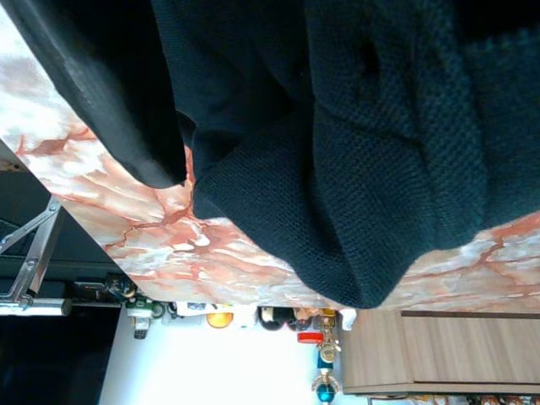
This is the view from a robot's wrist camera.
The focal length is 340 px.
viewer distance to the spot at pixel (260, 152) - 3 inches
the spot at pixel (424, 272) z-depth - 24 inches
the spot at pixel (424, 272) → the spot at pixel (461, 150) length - 24 inches
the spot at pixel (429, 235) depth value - 3 inches
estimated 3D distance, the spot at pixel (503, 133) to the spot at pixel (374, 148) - 1 inch
